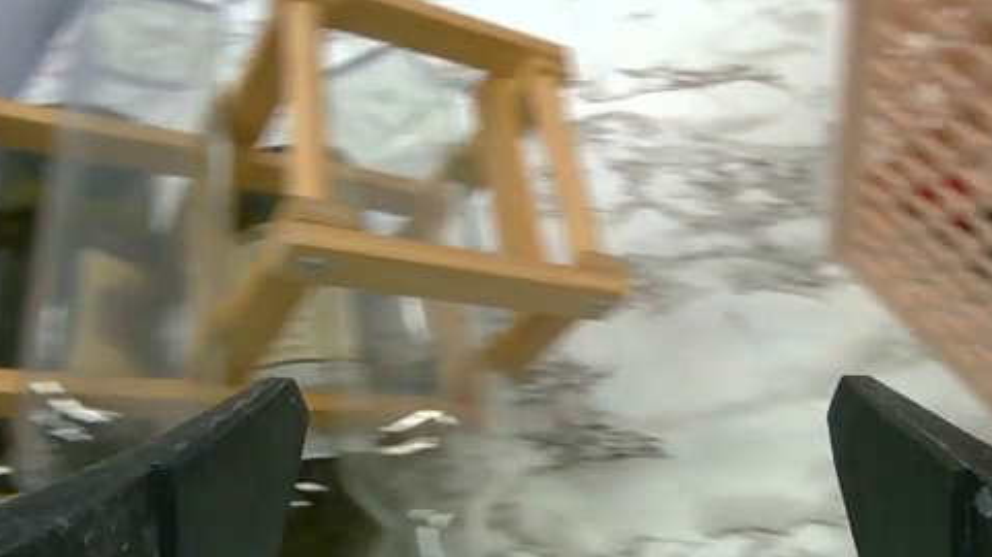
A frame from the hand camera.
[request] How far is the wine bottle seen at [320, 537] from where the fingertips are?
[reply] Approximately 0.266 metres.
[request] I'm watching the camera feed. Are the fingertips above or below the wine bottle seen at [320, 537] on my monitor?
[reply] Above.
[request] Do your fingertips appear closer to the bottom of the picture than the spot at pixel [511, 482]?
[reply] No.
